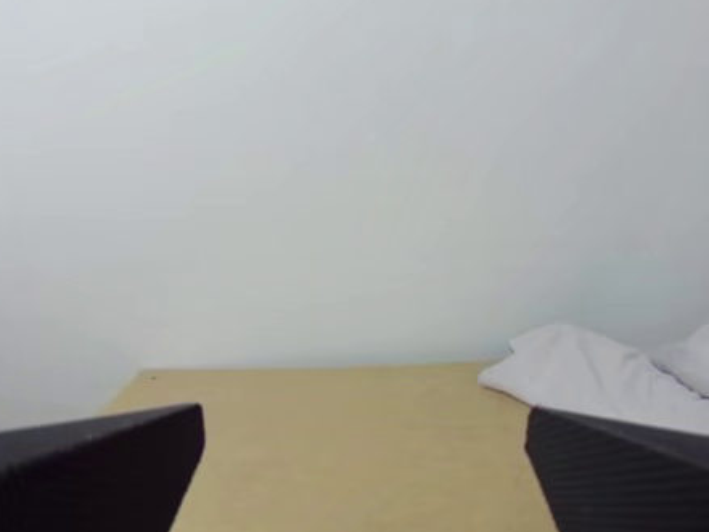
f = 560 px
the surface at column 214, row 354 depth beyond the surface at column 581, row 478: 496 mm.
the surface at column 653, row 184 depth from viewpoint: 550 mm.
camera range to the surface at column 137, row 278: 564 mm.
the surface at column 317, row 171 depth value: 544 mm.
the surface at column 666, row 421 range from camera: 388 mm.
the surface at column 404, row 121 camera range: 536 mm.
